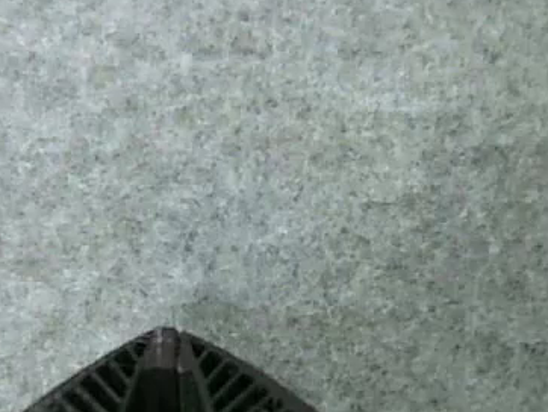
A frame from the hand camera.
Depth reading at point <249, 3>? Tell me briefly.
The distance from the camera to point <249, 3> is 13.9 centimetres.

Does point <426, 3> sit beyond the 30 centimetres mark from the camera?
no

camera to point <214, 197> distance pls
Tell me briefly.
In camera coordinates, point <214, 197> has a depth of 13.3 centimetres.

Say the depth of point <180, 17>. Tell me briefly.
Point <180, 17> lies at roughly 13.8 centimetres from the camera.

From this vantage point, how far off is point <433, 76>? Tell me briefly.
The camera sees point <433, 76> at a depth of 13.7 centimetres.

